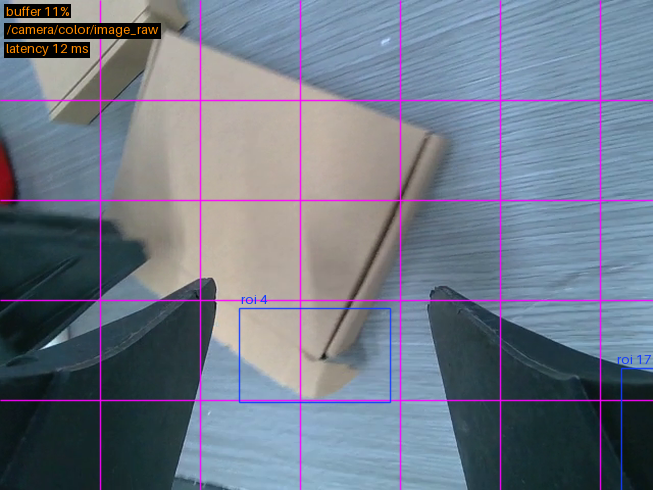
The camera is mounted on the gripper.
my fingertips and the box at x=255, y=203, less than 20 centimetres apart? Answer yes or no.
yes
